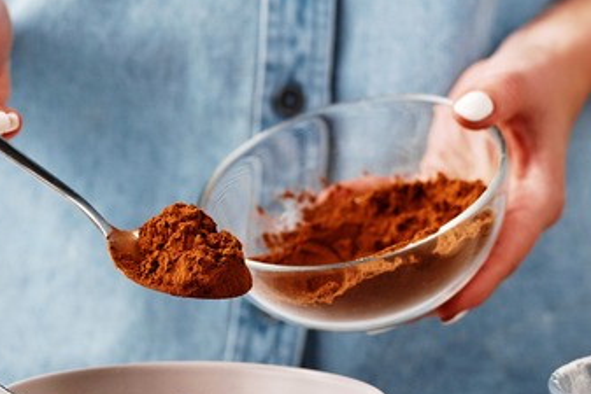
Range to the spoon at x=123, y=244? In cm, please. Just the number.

86

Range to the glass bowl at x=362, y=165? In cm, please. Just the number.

93

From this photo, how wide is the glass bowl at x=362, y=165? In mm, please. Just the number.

115

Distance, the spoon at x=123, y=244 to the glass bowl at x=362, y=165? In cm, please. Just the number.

13

